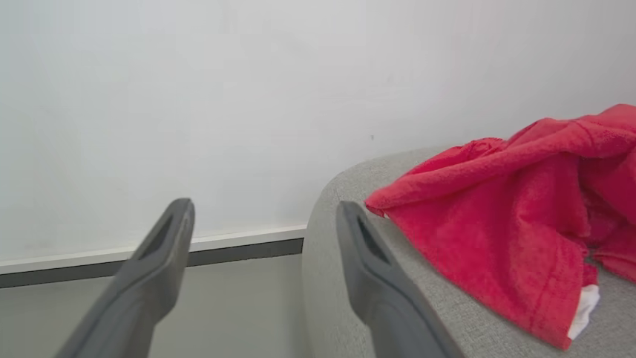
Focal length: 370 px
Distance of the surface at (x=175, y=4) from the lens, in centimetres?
roughly 51.8 cm
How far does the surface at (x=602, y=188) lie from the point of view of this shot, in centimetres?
roughly 22.3 cm
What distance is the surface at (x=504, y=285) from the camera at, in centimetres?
roughly 23.4 cm
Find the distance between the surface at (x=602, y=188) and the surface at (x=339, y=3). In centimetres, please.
roughly 45.5 cm
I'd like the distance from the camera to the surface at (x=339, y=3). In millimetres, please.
roughly 563 mm
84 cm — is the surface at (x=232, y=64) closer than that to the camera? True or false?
true
